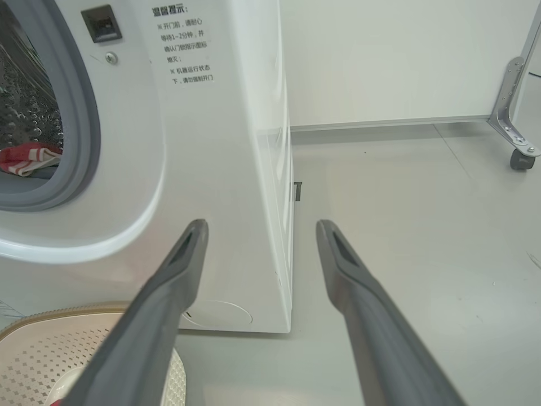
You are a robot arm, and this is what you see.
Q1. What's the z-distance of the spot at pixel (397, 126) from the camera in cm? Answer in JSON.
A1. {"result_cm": 89.0}

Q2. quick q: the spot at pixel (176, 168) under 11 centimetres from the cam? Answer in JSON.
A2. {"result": false}

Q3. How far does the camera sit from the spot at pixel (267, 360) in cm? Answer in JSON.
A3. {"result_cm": 41.9}

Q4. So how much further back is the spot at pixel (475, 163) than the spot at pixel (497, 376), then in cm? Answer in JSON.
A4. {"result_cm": 35.5}

